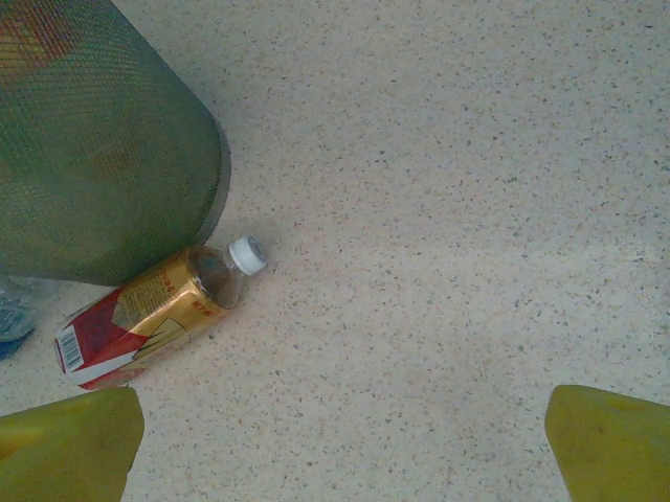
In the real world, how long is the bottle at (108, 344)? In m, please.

0.183

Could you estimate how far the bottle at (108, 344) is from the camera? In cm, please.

31.5

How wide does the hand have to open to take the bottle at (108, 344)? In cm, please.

6.5

